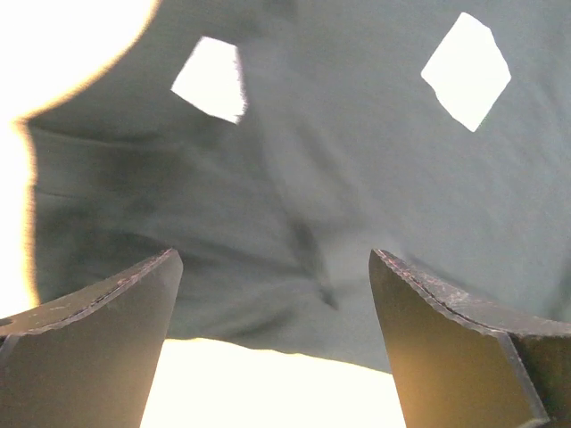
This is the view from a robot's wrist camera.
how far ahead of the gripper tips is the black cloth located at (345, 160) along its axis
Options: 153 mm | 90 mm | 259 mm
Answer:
90 mm
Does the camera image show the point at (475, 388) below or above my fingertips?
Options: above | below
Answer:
below
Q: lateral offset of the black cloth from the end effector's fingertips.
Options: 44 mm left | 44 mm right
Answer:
44 mm right
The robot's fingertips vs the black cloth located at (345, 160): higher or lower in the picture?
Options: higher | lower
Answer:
lower
